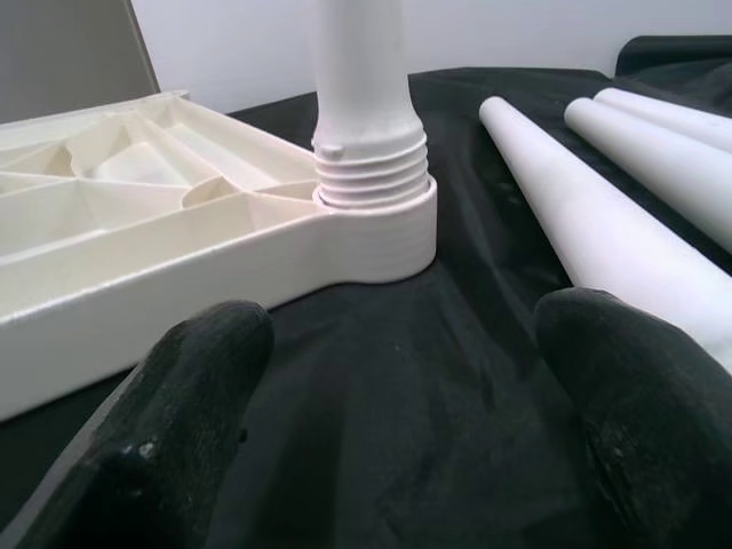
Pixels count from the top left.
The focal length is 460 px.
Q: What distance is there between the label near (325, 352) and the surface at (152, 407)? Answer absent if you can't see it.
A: absent
